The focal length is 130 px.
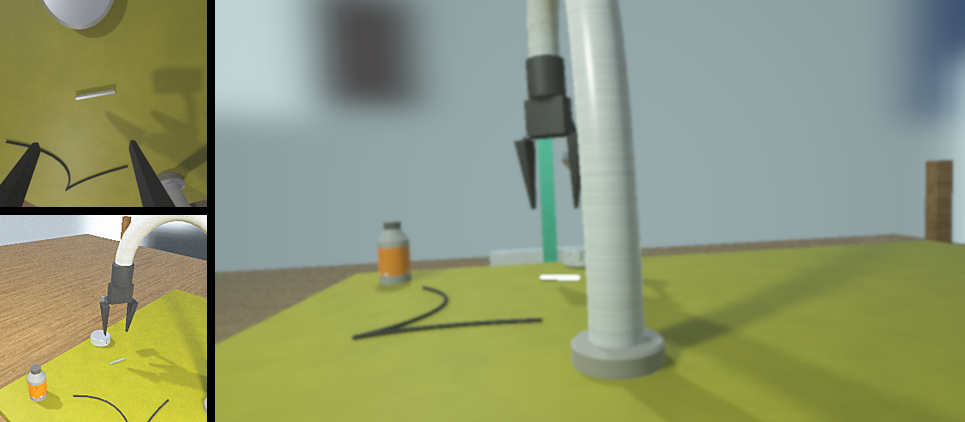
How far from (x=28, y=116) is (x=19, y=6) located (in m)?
0.182

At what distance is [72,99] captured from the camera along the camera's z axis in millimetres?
229

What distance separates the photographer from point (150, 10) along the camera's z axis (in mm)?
168

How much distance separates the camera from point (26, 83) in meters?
0.205

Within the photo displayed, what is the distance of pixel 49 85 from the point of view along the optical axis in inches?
8.29

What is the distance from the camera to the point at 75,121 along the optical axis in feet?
0.843

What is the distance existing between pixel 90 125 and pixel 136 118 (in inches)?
3.77

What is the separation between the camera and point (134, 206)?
0.489 m

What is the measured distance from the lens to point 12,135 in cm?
26.4

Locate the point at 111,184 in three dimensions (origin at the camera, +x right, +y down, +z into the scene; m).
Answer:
(0.021, 0.246, 0.396)

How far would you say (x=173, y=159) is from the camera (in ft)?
1.143

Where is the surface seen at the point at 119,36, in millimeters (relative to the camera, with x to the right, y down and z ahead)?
(22, -97, 181)

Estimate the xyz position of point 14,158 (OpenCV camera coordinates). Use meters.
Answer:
(-0.225, 0.137, 0.304)

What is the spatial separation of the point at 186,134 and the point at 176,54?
0.192m

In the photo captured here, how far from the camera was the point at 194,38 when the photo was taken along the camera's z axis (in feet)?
0.629
